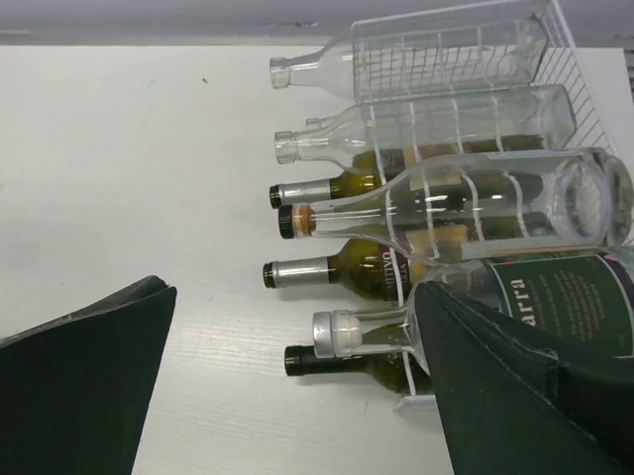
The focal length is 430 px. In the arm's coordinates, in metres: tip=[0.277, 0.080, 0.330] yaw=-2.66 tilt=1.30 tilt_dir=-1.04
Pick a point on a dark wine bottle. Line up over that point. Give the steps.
Dark wine bottle: pixel (349, 269)
Going straight down, the gripper lands at: (329, 359)
Error right in the picture ≈ 0.014 m
Error up in the picture ≈ 0.099 m
Picture right, in the arm's axes = (cos(yaw), sin(yaw)) = (cos(-2.66), sin(-2.66)) = (-0.886, -0.463)
Picture up, in the arm's axes = (-sin(yaw), cos(yaw)) = (0.463, -0.886)
Move = error right × picture right + error up × picture up = 0.014 × (-0.886, -0.463) + 0.099 × (0.463, -0.886) = (0.033, -0.094) m
Target = tip + move = (0.277, 0.080) + (0.033, -0.094) = (0.310, -0.014) m
Distance to move = √(0.033² + (-0.094)²) = 0.100 m
Lined up before moving (within 0.02 m)? 0.100 ≥ 0.02, so no
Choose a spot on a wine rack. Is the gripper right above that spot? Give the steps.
Wine rack: pixel (573, 61)
Going straight down, the gripper lands at: (329, 359)
Error right in the picture ≈ 0.229 m
Error up in the picture ≈ 0.264 m
Picture right, in the arm's axes = (cos(yaw), sin(yaw)) = (cos(-2.66), sin(-2.66)) = (-0.886, -0.463)
Picture up, in the arm's axes = (-sin(yaw), cos(yaw)) = (0.463, -0.886)
Move = error right × picture right + error up × picture up = 0.229 × (-0.886, -0.463) + 0.264 × (0.463, -0.886) = (-0.081, -0.340) m
Target = tip + move = (0.277, 0.080) + (-0.081, -0.340) = (0.196, -0.260) m
Distance to move = √((-0.081)² + (-0.340)²) = 0.350 m
Lined up (within 0.02 m)? 0.350 ≥ 0.02, so no
